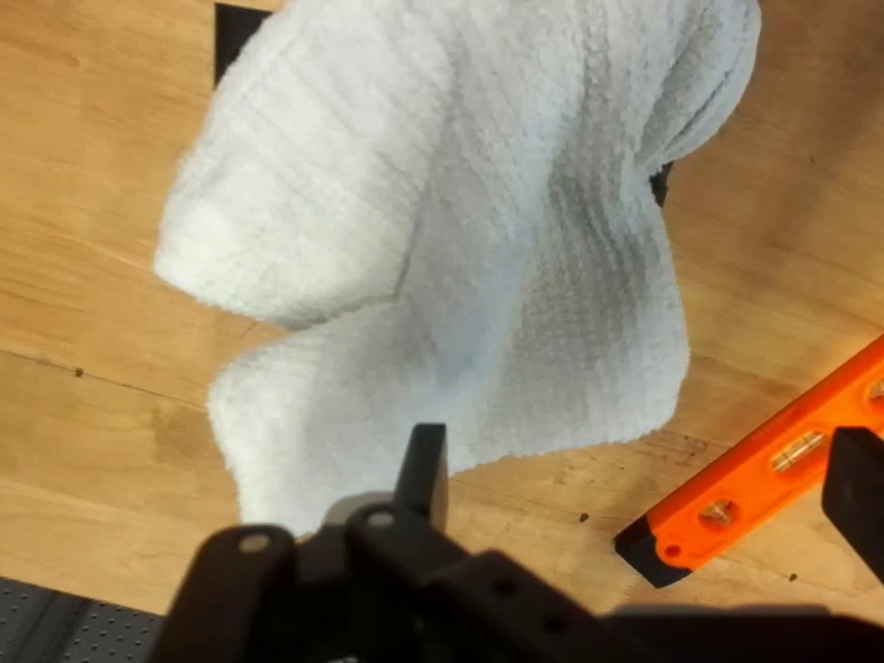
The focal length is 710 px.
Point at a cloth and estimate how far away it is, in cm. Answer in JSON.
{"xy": [503, 242], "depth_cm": 17.4}
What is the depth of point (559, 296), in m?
0.20
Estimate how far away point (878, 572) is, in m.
0.14
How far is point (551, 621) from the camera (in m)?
0.09
